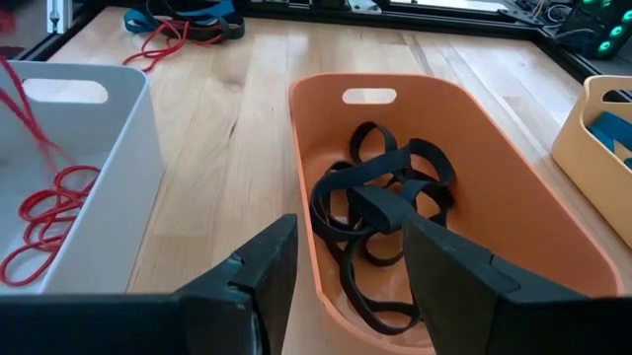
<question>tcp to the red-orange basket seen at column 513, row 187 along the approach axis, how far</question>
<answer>9.7 centimetres</answer>
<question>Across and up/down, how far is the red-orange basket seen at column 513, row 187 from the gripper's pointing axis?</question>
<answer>right 11.9 centimetres, down 2.4 centimetres</answer>
